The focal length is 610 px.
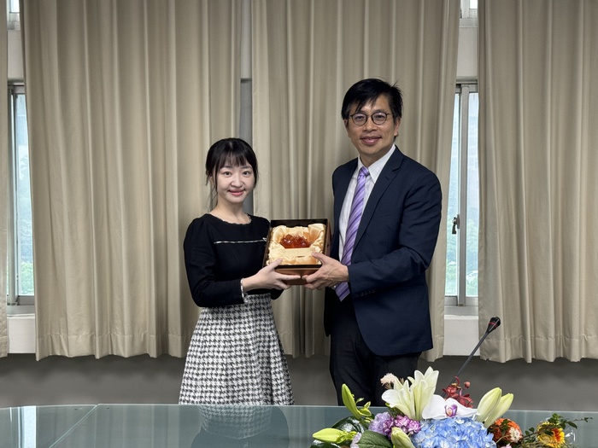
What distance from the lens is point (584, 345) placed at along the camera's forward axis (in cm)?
279

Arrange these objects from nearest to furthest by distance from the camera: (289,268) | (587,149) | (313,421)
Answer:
1. (313,421)
2. (289,268)
3. (587,149)

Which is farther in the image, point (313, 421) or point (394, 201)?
point (394, 201)

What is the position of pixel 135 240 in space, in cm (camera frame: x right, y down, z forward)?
(-77, 8, 288)

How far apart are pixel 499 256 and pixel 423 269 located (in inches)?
25.6

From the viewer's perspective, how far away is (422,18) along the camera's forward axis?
8.93 ft

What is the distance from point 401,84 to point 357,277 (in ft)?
3.43

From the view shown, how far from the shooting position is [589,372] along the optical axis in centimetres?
291

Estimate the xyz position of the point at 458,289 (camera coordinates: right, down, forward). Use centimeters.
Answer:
(79, 32, 303)

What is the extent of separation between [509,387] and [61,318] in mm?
2171

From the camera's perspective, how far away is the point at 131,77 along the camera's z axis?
112 inches

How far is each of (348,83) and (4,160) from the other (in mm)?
1634

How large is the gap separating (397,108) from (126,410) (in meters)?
1.48

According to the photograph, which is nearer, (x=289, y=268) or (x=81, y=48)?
(x=289, y=268)

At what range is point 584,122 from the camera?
2.74 m

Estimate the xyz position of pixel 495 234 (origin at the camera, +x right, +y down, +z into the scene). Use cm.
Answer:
(88, 5, 275)

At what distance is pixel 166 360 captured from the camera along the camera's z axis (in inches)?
119

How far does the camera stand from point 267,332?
238cm

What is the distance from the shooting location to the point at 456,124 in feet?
9.75

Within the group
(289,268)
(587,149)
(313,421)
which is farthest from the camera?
(587,149)

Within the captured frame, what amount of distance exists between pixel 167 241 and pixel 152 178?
299mm

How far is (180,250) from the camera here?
2.85 m

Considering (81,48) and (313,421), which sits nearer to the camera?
(313,421)
